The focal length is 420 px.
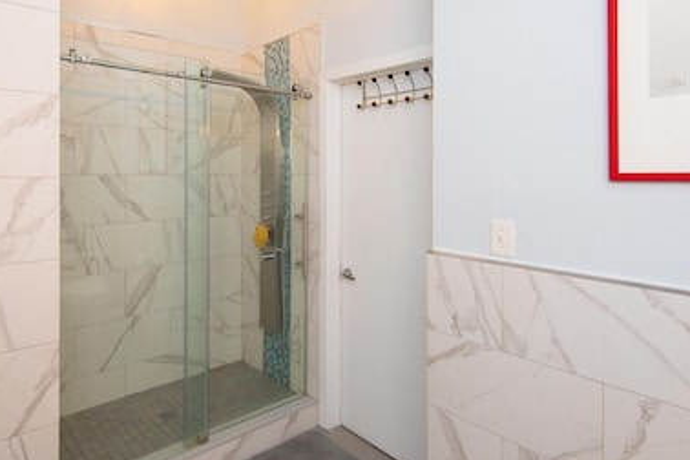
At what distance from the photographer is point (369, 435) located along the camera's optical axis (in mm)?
2348

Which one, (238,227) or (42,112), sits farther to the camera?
(238,227)

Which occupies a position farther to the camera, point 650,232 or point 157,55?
point 157,55

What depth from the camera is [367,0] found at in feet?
6.51

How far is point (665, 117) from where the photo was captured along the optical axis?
113cm

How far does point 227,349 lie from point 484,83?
204 centimetres

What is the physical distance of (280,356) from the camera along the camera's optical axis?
2.58 metres

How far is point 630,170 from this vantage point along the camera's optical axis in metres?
1.19

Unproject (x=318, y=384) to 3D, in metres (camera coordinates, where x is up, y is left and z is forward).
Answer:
(-0.83, 0.18, 2.44)

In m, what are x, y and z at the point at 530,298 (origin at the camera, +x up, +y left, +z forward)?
(-0.19, -0.53, 1.39)

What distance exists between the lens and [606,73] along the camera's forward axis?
1194 millimetres

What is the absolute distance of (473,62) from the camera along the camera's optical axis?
142cm

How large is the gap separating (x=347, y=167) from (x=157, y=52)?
1319mm

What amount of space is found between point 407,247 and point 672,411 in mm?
1080

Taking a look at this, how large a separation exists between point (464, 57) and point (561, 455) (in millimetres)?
1229

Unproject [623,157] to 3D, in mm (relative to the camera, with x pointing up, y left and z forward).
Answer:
(198, -696, 1192)

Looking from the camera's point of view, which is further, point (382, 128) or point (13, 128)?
point (382, 128)

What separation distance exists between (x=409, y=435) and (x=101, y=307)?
1675 mm

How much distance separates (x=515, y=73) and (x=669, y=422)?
3.21 feet

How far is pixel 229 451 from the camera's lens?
6.75 ft

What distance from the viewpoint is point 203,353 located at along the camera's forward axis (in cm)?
223
